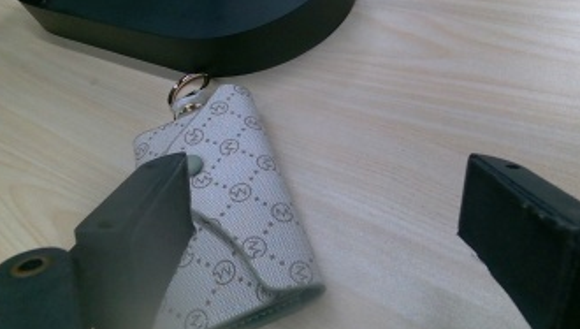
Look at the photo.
the surface at (482, 292) depth (from camera): 13.5 centimetres
range to the surface at (273, 51): 21.3 centimetres
Distance (the surface at (273, 51), the key pouch at (231, 231)): 11.5 centimetres
the surface at (403, 229) distance from viewpoint: 15.4 centimetres
farther from lens, the surface at (25, 97) or the key pouch at (231, 231): The surface at (25, 97)
range to the surface at (225, 183): 15.1 centimetres
the surface at (21, 58) camera distance: 29.0 centimetres
